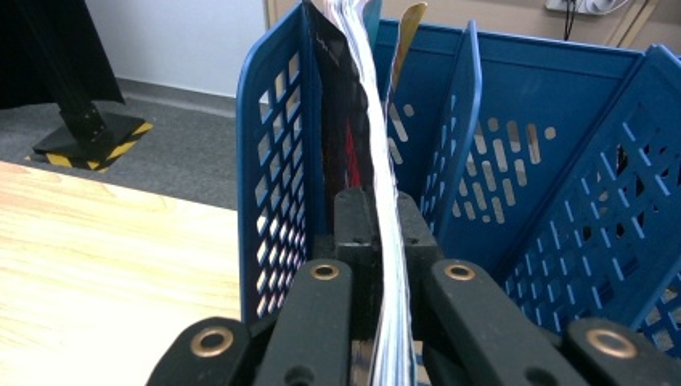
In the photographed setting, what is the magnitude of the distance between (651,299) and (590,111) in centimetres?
10.2

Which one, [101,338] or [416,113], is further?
[101,338]

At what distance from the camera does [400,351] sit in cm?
6.6

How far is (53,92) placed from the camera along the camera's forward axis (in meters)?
1.281

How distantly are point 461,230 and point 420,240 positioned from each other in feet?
0.669

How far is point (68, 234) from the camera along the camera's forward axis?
396mm

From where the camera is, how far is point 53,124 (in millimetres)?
1526

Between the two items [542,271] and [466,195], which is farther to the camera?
[466,195]

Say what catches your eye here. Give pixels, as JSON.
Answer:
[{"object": "magazine", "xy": [354, 103]}]

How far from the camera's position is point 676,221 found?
0.131 metres

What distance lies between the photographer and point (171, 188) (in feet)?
4.167

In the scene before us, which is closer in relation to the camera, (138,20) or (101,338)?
(101,338)

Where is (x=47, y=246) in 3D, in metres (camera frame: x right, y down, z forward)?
(-0.324, 0.060, 0.384)

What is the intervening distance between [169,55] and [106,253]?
1357 mm

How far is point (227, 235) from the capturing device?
15.91 inches

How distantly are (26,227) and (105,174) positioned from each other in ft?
3.464

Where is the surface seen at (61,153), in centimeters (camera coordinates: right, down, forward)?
(-109.6, -15.4, 136.6)

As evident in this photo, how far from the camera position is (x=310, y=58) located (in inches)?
7.28
